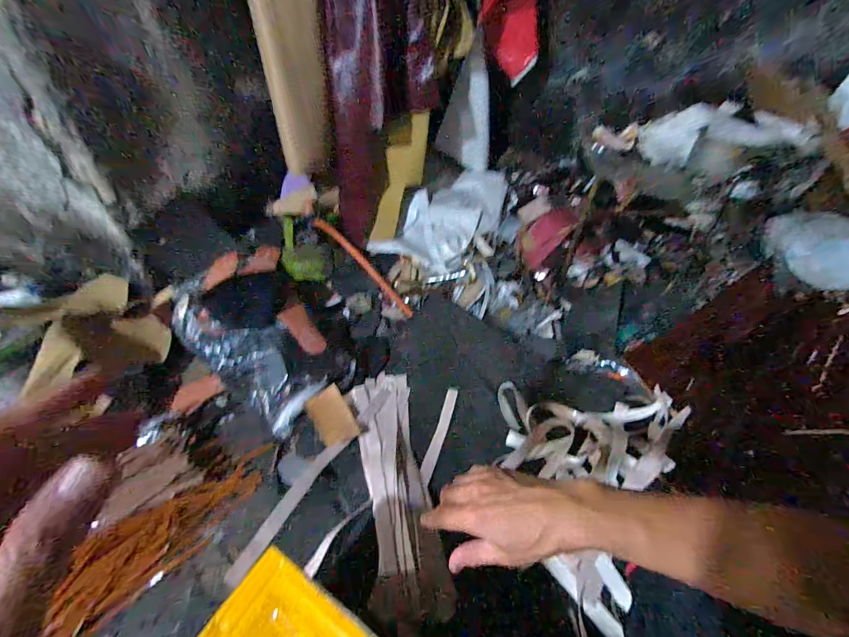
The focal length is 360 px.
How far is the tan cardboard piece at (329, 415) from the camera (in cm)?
86.4
